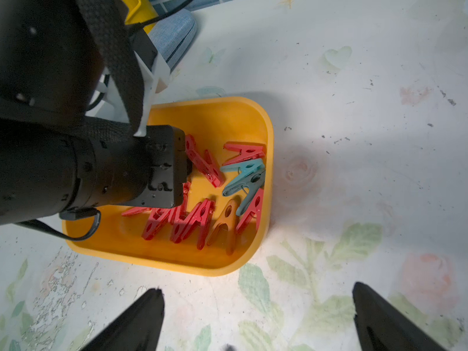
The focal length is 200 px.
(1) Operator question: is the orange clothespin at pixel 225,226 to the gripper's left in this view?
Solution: Yep
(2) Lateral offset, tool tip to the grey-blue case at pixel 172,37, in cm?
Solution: 13.3 centimeters to the left
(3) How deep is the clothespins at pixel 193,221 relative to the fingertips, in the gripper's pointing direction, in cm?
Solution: 13.5 centimeters
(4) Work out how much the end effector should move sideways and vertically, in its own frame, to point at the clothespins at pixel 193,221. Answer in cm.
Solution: 7.4 centimeters to the left / 6.3 centimeters down
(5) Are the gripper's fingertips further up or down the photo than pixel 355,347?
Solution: Up
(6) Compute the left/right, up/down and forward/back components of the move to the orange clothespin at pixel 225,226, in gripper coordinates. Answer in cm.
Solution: 3.2 centimeters to the left / 6.2 centimeters down / 12.6 centimeters forward
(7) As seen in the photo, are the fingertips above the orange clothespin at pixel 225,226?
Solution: Nope
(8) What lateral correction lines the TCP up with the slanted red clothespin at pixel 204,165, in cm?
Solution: 6.1 centimeters to the left
